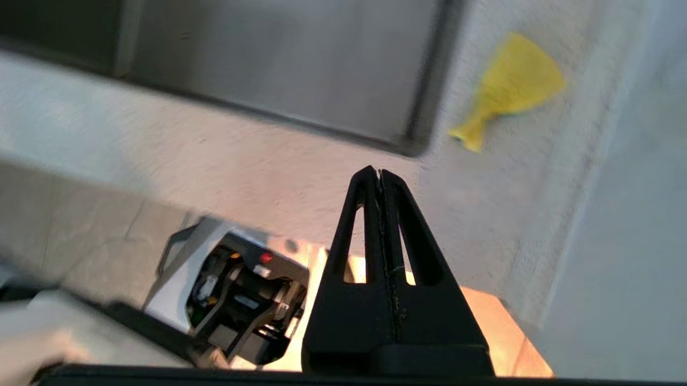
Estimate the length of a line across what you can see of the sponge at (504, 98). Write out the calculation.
True size ≈ 10.3 cm
Edge pixels: (464, 147), (544, 51)
Size in the image = √((544 − 464)² + (147 − 51)²) = 125 px
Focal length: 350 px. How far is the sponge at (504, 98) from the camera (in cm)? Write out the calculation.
Depth = focal length × true size ÷ size in the image = 350 × 10.3 ÷ 125 = 28.8 cm
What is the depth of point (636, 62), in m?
0.247
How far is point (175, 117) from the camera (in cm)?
33.3
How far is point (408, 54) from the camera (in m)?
0.514
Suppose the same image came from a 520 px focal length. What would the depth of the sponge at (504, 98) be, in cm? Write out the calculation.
Depth = focal length × true size ÷ size in the image = 520 × 10.3 ÷ 125 = 42.8 cm
